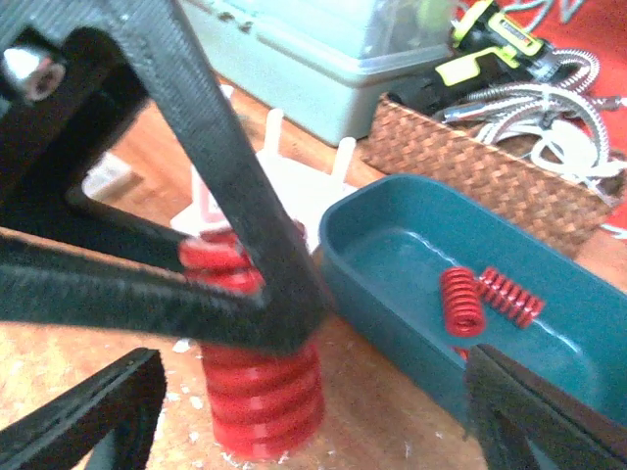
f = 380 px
the depth at pixel (206, 423)? A rough figure will do.
23 centimeters.
Estimate the distance between the camera and pixel (221, 257). A rough figure will do.
8 centimeters.
Is it pixel (154, 370) or pixel (440, 289) that's closer to the camera?
Pixel (154, 370).
How far does pixel (325, 349) sit from pixel (440, 289)? A rough figure will do.
12 centimeters.
Compute the depth of pixel (294, 264) in camera coordinates. A rough figure will do.
7 centimeters.
distance camera pixel (325, 349)
A rough figure will do.
28 centimeters.
I'd like the distance from the camera to pixel (150, 386). A rough figure will do.
9 centimeters.
